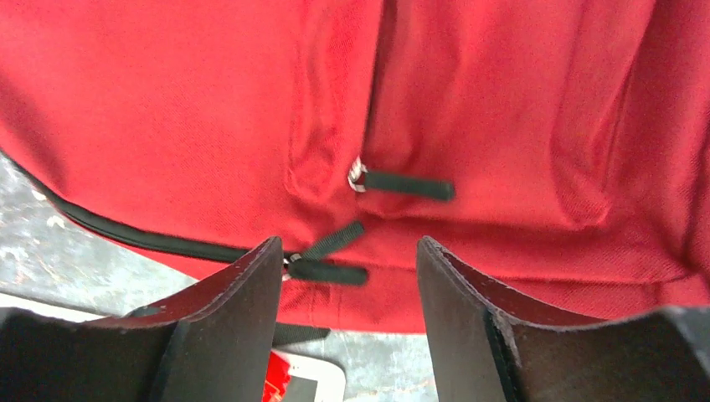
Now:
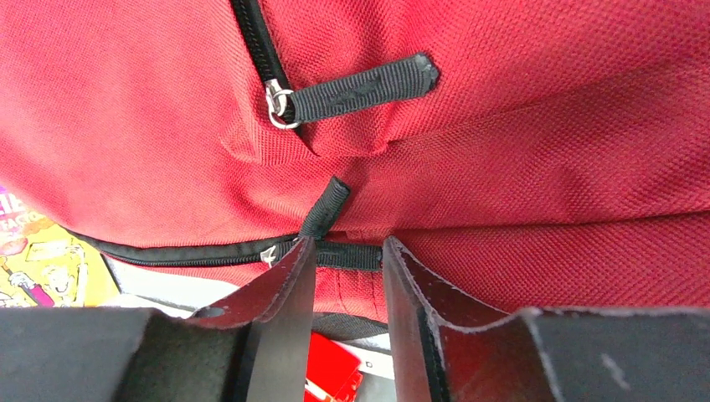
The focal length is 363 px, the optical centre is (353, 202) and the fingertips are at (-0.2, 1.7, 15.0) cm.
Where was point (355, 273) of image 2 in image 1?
[329, 287]
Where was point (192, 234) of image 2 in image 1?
[211, 233]
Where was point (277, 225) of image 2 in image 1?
[288, 242]
